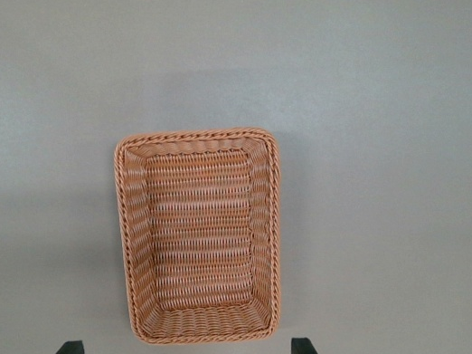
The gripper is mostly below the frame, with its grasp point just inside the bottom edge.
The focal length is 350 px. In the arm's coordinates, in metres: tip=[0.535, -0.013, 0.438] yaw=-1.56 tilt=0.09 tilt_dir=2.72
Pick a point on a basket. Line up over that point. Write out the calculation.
Basket: at (198, 191)
Where the gripper would land: (212, 203)
Gap right in the picture ≈ -0.023 m
Gap up in the picture ≈ 0.021 m
Picture right, in the arm's axes = (cos(yaw), sin(yaw)) = (cos(-1.56), sin(-1.56)) = (0.011, -1.000)
Picture up, in the arm's axes = (-sin(yaw), cos(yaw)) = (1.000, 0.011)
Move = gap right · picture right + gap up · picture up = -0.023 · (0.011, -1.000) + 0.021 · (1.000, 0.011) = (0.021, 0.023) m
Target = tip + move = (0.535, -0.013) + (0.021, 0.023) = (0.556, 0.010) m
Distance to move = √(0.021² + 0.023²) = 0.031 m
Lined up to begin with (within 0.02 m)? 0.031 ≥ 0.02, so no
